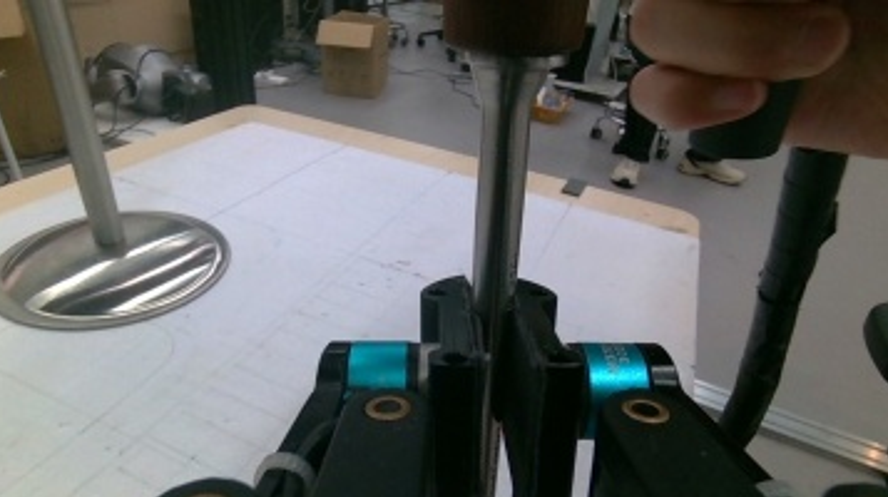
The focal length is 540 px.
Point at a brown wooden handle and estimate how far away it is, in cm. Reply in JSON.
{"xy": [501, 28], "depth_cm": 7.7}
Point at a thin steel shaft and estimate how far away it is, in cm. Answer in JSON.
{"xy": [48, 28], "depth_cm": 27.9}
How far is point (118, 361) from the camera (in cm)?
29.6
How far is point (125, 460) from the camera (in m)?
0.245
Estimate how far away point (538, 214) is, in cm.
49.1
